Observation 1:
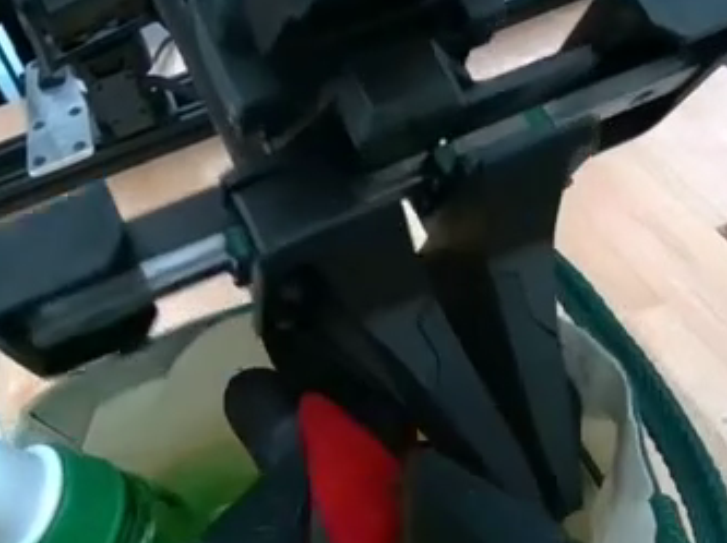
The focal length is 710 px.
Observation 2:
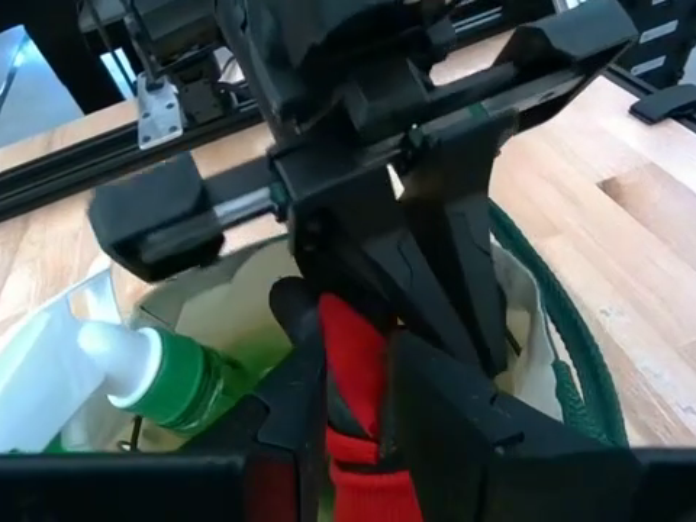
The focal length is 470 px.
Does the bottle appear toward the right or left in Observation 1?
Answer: Left
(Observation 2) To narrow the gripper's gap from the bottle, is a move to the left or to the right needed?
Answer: Left
